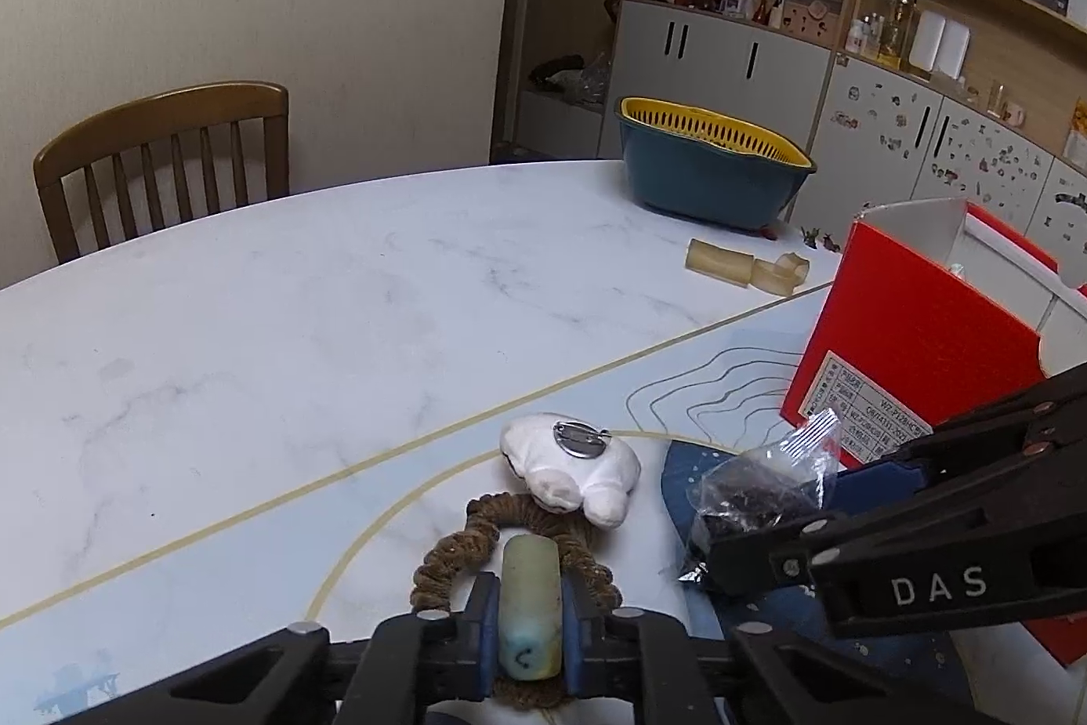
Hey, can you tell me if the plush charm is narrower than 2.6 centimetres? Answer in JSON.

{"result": false}

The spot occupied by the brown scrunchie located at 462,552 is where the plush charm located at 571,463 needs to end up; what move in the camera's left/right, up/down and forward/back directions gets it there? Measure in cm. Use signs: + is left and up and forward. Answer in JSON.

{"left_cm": 4, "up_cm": -3, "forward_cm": -2}

